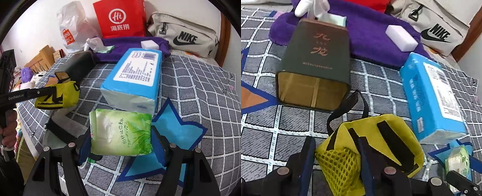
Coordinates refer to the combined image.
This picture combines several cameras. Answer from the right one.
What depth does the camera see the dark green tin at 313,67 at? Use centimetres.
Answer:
Approximately 15.2 centimetres
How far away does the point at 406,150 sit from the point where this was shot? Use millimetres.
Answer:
Approximately 142 millimetres
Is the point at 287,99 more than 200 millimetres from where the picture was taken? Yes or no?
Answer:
No
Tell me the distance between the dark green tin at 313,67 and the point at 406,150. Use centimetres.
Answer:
Approximately 12.4 centimetres
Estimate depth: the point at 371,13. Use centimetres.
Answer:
Approximately 40.8 centimetres
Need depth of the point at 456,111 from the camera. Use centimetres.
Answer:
Approximately 23.6 centimetres
